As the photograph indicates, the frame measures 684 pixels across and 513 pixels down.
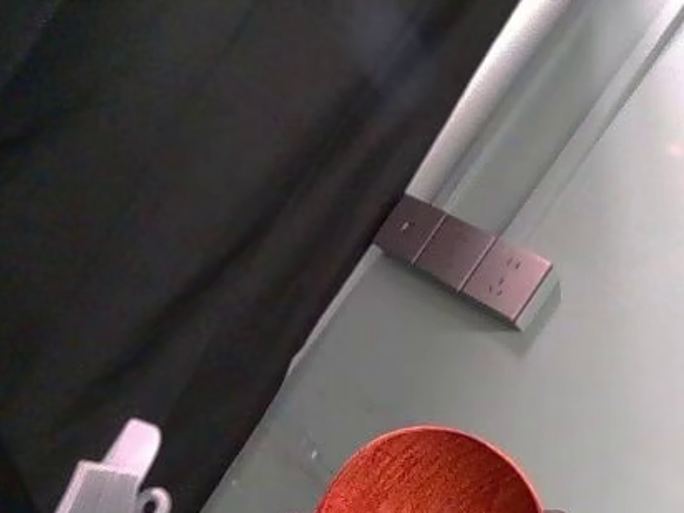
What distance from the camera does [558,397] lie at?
0.740m

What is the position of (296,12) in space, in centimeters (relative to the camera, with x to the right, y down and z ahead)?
(-5.7, -30.8, 84.9)

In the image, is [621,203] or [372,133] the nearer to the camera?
[621,203]

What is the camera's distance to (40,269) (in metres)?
0.801

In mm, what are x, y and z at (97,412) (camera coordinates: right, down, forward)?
(-330, 211, 886)

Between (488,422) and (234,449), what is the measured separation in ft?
1.218

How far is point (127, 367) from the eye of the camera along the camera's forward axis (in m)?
0.886

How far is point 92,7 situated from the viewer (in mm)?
731

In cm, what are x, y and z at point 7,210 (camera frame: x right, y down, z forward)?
(-37.8, -5.2, 76.3)

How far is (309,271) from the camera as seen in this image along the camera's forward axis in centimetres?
94.0

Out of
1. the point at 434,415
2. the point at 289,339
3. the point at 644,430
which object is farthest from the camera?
the point at 289,339

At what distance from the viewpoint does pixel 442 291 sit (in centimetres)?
88.5

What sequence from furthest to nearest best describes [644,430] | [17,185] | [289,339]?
[289,339], [17,185], [644,430]

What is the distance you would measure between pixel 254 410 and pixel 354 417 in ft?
0.501

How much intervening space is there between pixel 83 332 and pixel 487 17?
717 millimetres

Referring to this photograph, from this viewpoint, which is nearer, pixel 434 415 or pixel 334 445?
pixel 434 415

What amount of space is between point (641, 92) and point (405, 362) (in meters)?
0.474

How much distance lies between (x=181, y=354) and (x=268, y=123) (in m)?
0.336

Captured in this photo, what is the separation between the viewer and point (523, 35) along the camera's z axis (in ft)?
3.200

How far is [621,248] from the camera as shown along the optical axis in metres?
0.776

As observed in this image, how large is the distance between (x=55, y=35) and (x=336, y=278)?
0.461m

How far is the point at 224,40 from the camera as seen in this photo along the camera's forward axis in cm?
81.9

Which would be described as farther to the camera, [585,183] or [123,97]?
[585,183]
